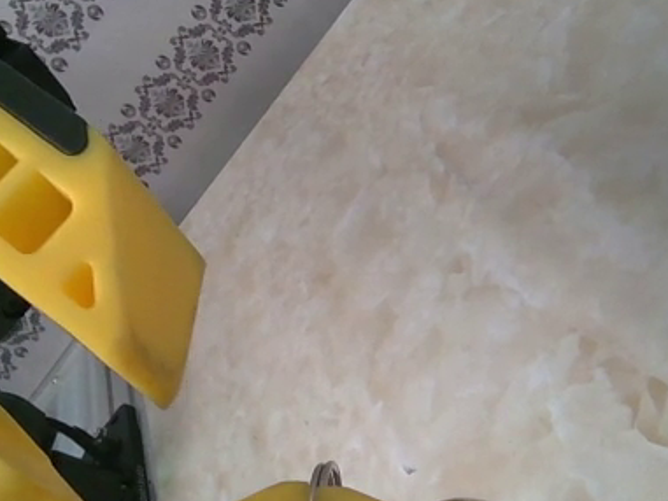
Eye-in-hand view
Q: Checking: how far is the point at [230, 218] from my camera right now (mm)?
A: Looks like 623 millimetres.
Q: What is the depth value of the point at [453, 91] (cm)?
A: I'd say 46 centimetres.
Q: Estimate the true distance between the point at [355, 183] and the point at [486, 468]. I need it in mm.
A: Straight line: 248 millimetres.
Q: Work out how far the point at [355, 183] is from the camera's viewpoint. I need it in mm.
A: The depth is 493 millimetres.
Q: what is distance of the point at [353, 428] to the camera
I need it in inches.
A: About 15 inches.
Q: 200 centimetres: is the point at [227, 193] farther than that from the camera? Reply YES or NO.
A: NO
